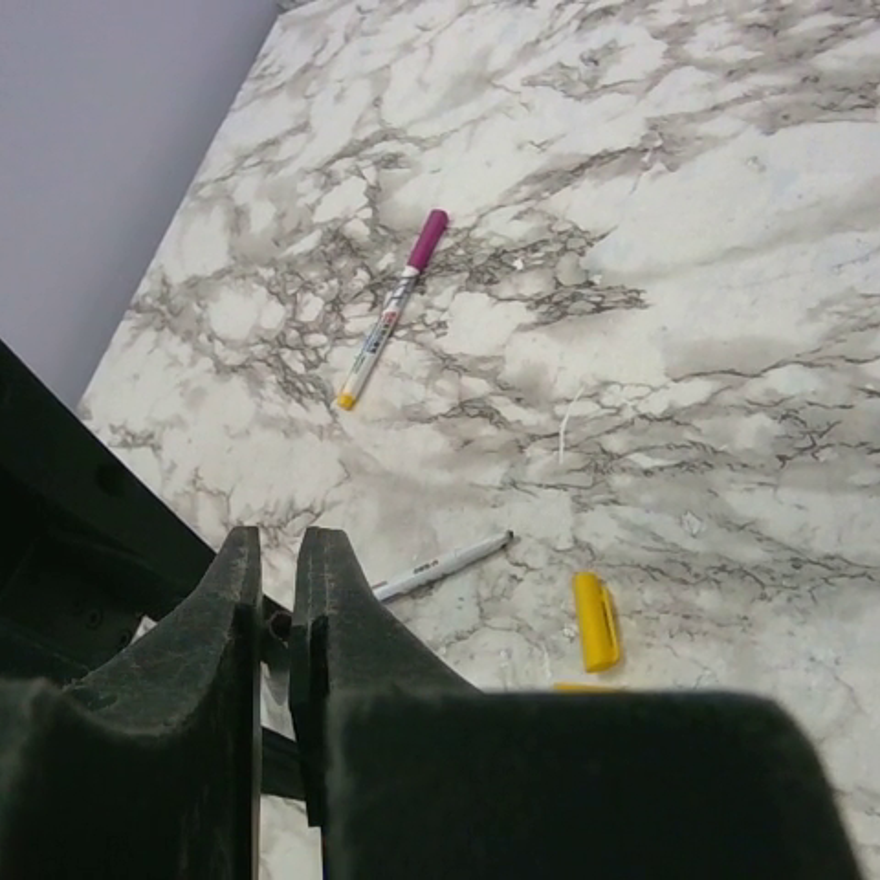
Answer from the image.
> To push the yellow cap at <594, 605> toward the gripper, which side of it should your hand go on, left or right, as seen from the camera?
a) left
b) right
b) right
> If the gripper slid straight sideways into the yellow cap at <594, 605>, which side of the yellow cap at <594, 605>, as the camera sees it, would not take the hit, left or right?
a) left
b) right
b) right
